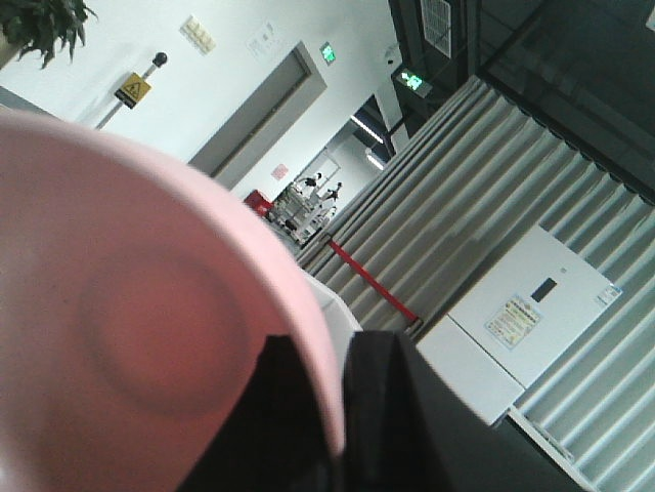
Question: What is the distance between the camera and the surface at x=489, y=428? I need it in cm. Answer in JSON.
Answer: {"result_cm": 7.8}

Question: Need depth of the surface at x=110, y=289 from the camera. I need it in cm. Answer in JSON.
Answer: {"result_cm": 15.2}

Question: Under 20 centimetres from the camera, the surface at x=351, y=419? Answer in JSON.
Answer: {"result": true}

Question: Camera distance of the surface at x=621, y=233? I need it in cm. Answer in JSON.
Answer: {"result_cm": 341.9}

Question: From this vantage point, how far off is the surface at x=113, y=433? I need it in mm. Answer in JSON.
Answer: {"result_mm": 151}

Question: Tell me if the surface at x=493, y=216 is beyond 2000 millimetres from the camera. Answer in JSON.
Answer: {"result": true}

